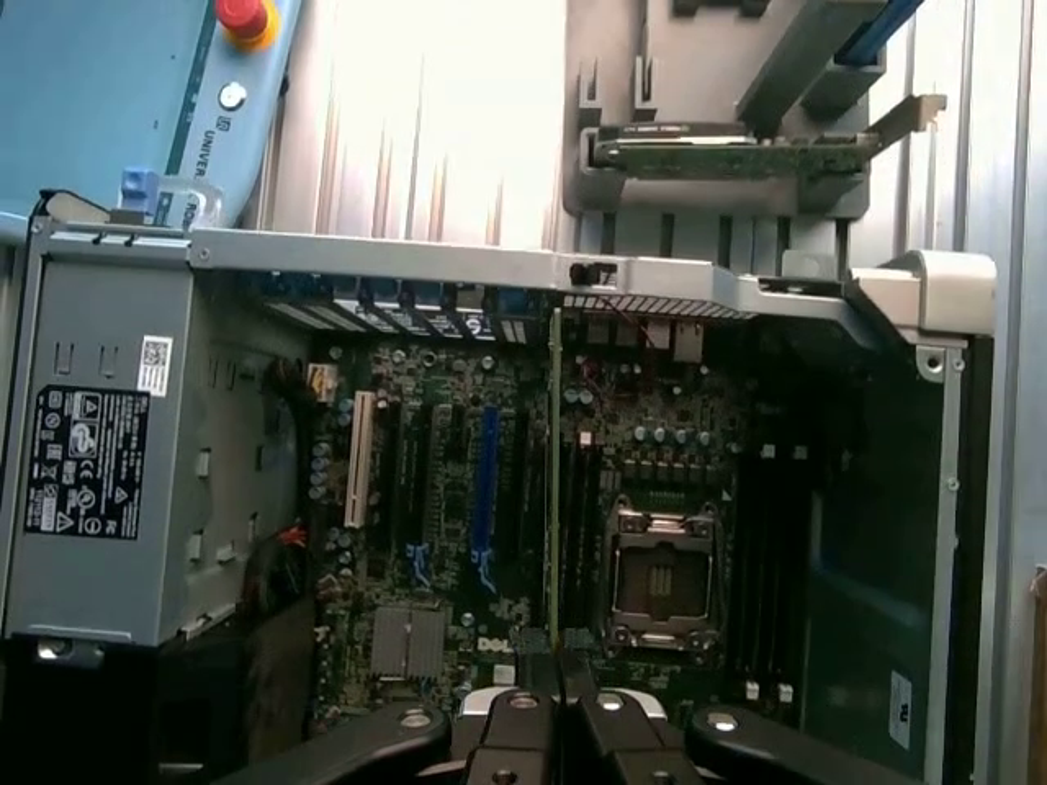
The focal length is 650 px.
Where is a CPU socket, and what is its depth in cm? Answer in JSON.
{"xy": [660, 555], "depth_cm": 40.8}
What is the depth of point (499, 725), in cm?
9.0
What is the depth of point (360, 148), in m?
0.447
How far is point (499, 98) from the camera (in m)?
0.447
